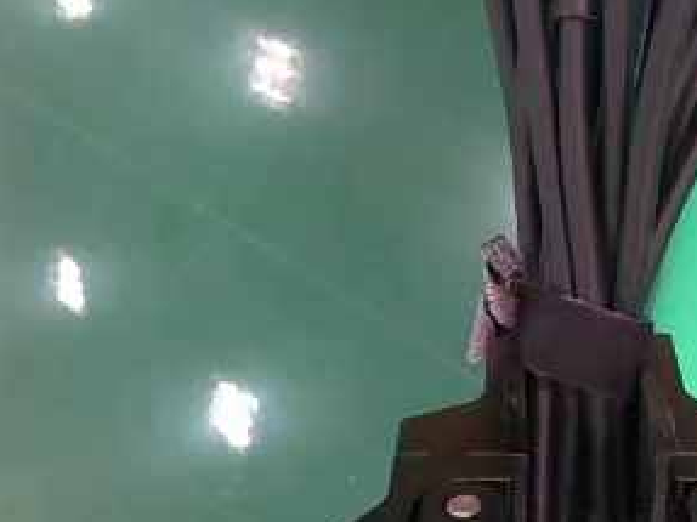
Query: Checking: how far is the surface at column 258, row 139 from my camera right now? Reply in plain English.
Result: Roughly 68.3 cm from the viewpoint.
Query: What's the depth of the surface at column 290, row 103 in this frame? Reply in plain English.
Result: 64.9 cm.
Query: Of the surface at column 554, row 47 and the surface at column 380, row 37, which sits deeper in the scene? Reply in plain English.
Result: That would be the surface at column 380, row 37.
